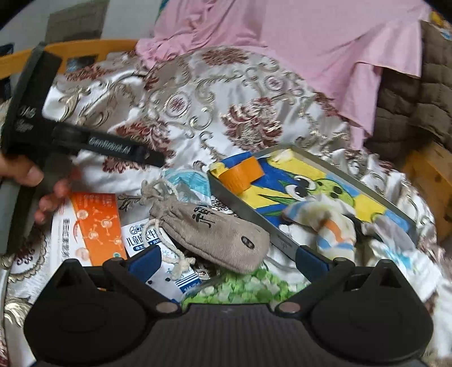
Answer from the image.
Hit the orange-and-white box at pixel x=93, y=226 sideways toward the nearest side edge of the frame. Which way is that, left or right?
[A] left [B] right
[A] left
If this image were mirrored left-to-right, would the striped sock at pixel x=330, y=226 then be to the right or left of the grey drawstring pouch?
[A] left [B] right
[A] left
If this photo were printed on thin paper and held up to a light, would the striped sock at pixel x=330, y=226 look to the left or right of the grey drawstring pouch when seen from the front?
[A] right [B] left
[A] right
